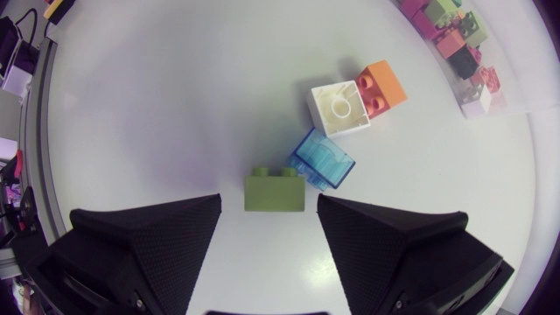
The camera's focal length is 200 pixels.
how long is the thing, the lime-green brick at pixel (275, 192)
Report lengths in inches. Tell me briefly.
1.2in, roughly.
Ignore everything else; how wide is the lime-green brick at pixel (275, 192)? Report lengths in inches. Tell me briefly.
About 0.7in.
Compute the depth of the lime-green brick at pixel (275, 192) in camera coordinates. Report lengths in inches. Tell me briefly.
The depth is 4.0in.
